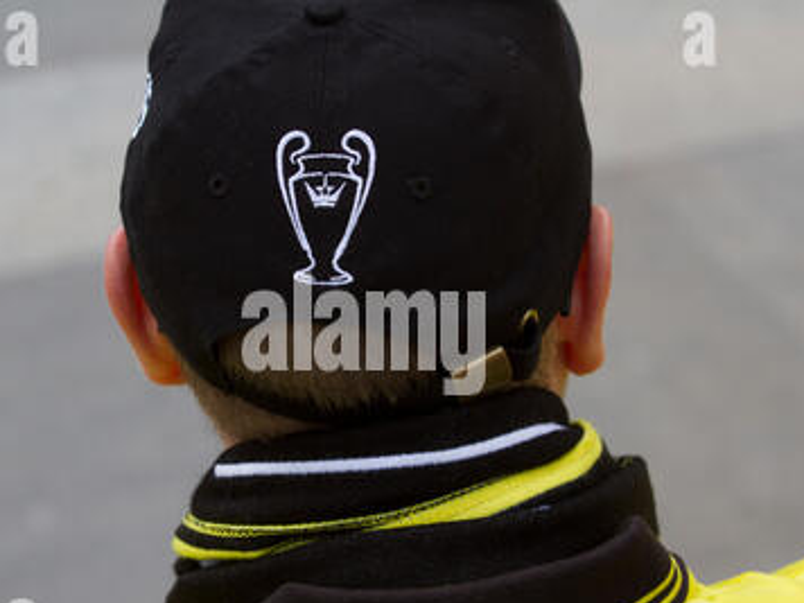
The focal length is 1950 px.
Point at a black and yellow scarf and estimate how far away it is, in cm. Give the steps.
Pixel: (421, 552)
Opposite edges: (177, 570), (656, 529)
Span in pixels = √((656 - 177)² + (570 - 529)²) = 481 px
True span ≈ 17.9 cm
Depth = focal length · true span / span in pixels = 1950 · 17.9 / 481 = 72.6 cm
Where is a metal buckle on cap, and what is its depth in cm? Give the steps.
Pixel: (491, 371)
Opposite edges: (452, 380), (511, 362)
Span in pixels = √((511 - 452)² + (380 - 362)²) = 62 px
True span ≈ 2.4 cm
Depth = focal length · true span / span in pixels = 1950 · 2.4 / 62 = 75.5 cm
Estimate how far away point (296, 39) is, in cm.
74.8
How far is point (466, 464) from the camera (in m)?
0.727
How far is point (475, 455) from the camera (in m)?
0.728
